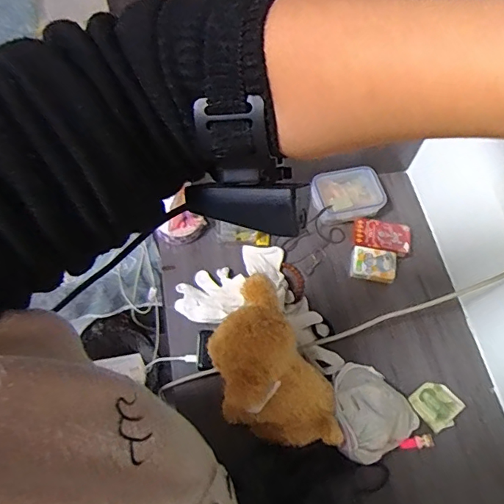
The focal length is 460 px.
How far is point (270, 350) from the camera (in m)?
0.540
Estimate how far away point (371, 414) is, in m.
0.646
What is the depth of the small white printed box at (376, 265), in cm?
81.6
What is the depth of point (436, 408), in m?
0.713
